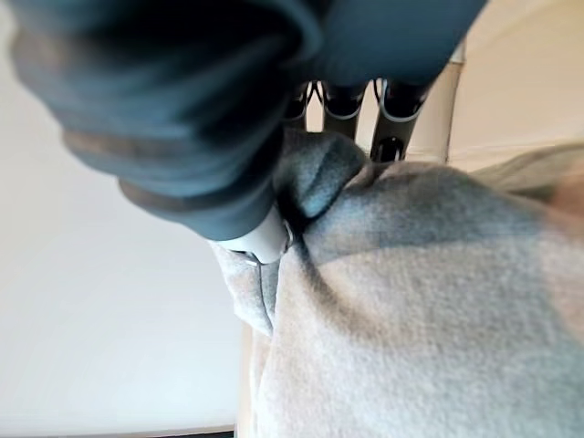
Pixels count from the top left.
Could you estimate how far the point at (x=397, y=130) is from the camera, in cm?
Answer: 12.4 cm
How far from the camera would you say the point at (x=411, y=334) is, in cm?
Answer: 8.8 cm
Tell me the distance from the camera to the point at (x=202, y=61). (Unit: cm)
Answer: 4.5 cm
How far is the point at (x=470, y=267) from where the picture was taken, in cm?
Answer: 8.9 cm
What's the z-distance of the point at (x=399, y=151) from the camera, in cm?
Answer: 13.8 cm
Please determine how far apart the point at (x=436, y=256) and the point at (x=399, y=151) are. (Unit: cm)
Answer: 6.7 cm
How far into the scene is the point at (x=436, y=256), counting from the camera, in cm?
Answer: 8.9 cm
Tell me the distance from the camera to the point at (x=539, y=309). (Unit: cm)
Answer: 8.1 cm
